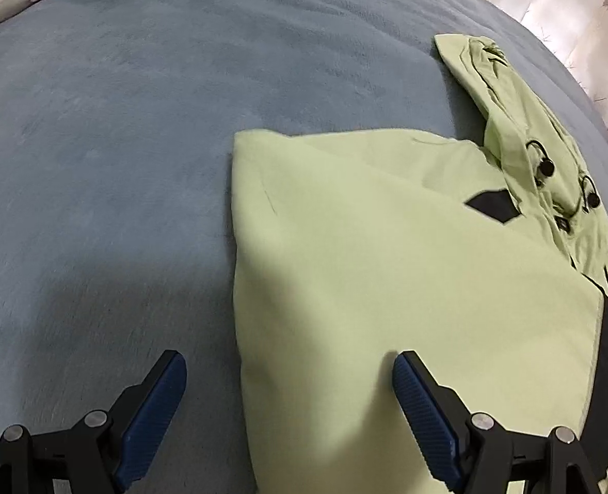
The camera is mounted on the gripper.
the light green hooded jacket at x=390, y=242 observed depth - 14 cm
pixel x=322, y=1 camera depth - 25 cm
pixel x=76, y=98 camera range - 14 cm
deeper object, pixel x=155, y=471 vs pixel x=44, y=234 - pixel x=44, y=234
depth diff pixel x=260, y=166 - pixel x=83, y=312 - 4 cm
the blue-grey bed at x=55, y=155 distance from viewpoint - 13 cm
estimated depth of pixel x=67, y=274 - 11 cm
